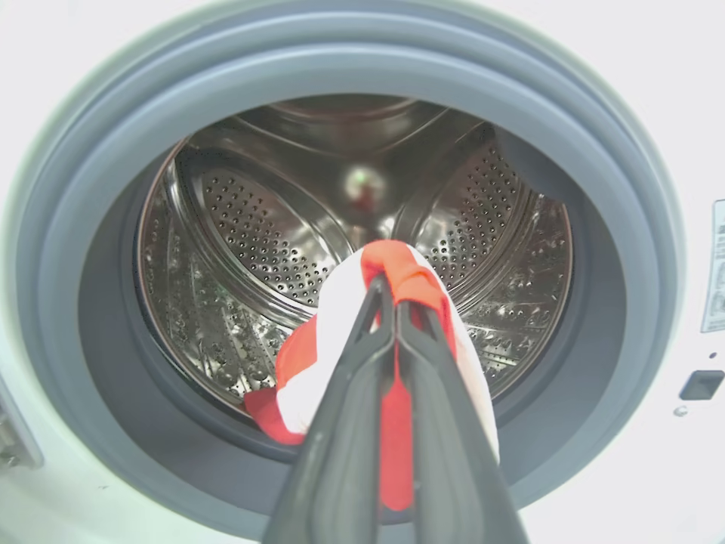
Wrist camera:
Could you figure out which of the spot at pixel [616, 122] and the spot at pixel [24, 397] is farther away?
The spot at pixel [24, 397] is deeper.

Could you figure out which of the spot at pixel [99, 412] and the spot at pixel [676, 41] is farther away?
The spot at pixel [99, 412] is deeper.

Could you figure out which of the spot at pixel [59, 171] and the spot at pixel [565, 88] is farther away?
The spot at pixel [59, 171] is deeper.

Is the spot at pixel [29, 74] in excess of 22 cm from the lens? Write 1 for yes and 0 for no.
0

